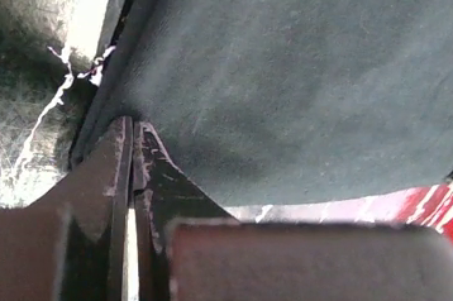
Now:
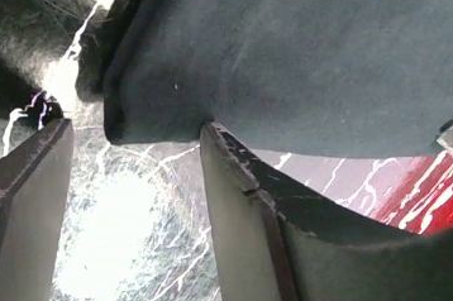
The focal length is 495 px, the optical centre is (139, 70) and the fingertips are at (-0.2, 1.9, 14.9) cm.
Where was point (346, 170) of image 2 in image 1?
[338, 207]
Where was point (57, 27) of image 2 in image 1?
[4, 140]
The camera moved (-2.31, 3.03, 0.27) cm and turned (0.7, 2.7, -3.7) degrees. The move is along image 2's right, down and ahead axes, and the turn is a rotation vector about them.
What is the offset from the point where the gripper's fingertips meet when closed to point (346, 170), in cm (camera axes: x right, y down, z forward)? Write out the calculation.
Same point in image 1: (338, 207)
Lens distortion: small
Without the rotation = (338, 207) rotated by (-0.7, -2.7, 3.7) degrees = (303, 223)
Parallax in y = 223 - 170 = 53 px
Pixels from centre = 223 - 70 = 153 px
Depth = (focal length * move down - pixels from centre * move ahead) / parallax = (495 * 3.03 - 153 * 0.27) / 53 = (1499.85 - 41.31) / 53 = 1458.54 / 53 = 27.5 cm
Right of the camera = (x - centre x) * depth / focal length = (346 - 139) * 27.5 / 495 = 11.5 cm
Down from the camera = (y - centre y) * depth / focal length = (170 - 70) * 27.5 / 495 = 5.6 cm
From the fingertips = (right, down, depth) - fingertips = (11.5, 5.6, 27.5) - (-0.2, 1.9, 14.9) = (11.7, 3.7, 12.6) cm
Between the fingers? no
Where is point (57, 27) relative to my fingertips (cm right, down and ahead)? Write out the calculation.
Same point in image 1: (4, 140)
Lens distortion: small
Without the rotation = (4, 140) rotated by (-0.7, -2.7, 3.7) degrees = (-26, 137)
Parallax in y = 137 - 27 = 110 px
Pixels from centre = 137 - 70 = 67 px
Depth = (focal length * move down - pixels from centre * move ahead) / parallax = (495 * 3.03 - 67 * 0.27) / 110 = (1499.85 - 18.09) / 110 = 1481.76 / 110 = 13.5 cm
Right of the camera = (x - centre x) * depth / focal length = (57 - 139) * 13.5 / 495 = -2.2 cm
Down from the camera = (y - centre y) * depth / focal length = (27 - 70) * 13.5 / 495 = -1.2 cm
From the fingertips = (right, down, depth) - fingertips = (-2.2, -1.2, 13.5) - (-0.2, 1.9, 14.9) = (-2.0, -3.1, -1.4) cm
Between the fingers? no
